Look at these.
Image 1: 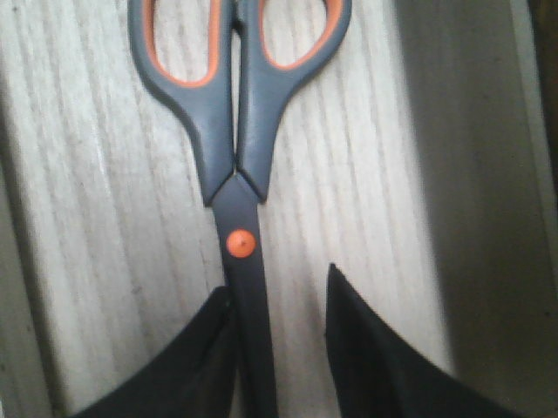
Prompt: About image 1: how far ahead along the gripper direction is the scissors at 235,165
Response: ~0.048 metres

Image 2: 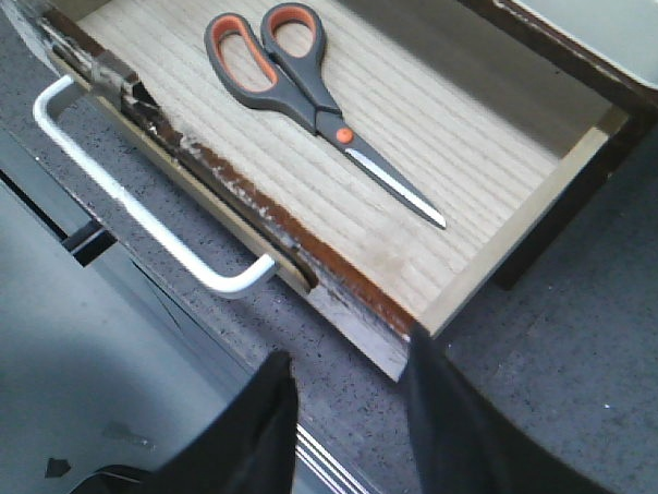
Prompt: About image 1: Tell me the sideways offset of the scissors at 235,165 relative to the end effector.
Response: left: 0.018 metres

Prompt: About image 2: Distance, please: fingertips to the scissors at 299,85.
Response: ~0.247 metres

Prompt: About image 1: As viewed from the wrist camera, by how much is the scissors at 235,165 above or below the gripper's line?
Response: up: 0.029 metres

